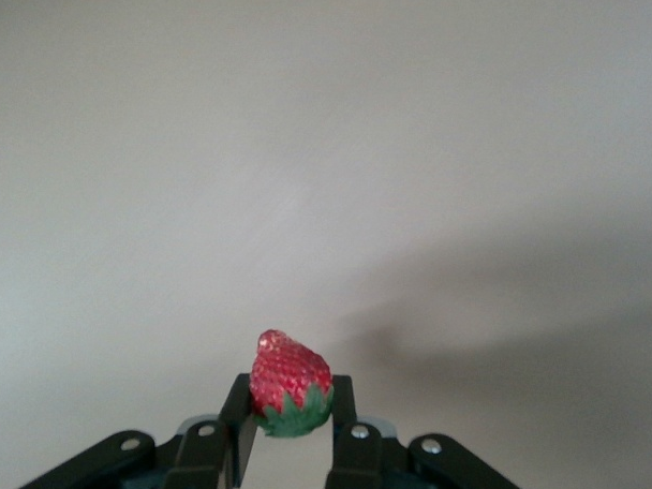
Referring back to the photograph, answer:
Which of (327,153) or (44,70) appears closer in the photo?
(327,153)

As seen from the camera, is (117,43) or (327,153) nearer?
(327,153)

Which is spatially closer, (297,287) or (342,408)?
(342,408)

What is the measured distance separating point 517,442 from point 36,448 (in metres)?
0.314

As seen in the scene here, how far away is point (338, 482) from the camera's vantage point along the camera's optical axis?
0.090m

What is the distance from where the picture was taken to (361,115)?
0.231 metres

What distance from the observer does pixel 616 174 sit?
0.677 feet

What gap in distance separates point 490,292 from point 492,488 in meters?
0.140

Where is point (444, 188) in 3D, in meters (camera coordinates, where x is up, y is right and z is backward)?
(0.030, 0.064, -0.224)

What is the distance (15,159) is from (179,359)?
0.178 m

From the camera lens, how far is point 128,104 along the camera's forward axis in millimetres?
261

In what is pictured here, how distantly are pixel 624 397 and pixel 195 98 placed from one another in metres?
0.288

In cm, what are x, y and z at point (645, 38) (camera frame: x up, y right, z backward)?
(10.0, 15.5, -20.2)

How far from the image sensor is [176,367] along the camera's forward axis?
0.261m

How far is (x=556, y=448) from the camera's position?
217 millimetres

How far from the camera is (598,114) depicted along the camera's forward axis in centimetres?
20.7

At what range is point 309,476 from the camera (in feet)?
0.805

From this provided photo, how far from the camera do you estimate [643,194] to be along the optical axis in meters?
0.204

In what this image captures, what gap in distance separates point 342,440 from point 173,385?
0.604ft

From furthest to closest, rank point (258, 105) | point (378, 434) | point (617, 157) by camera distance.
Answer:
point (258, 105), point (617, 157), point (378, 434)

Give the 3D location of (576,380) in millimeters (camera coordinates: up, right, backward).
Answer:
(-70, 130, -214)

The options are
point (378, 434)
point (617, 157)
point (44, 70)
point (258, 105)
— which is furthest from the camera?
point (44, 70)
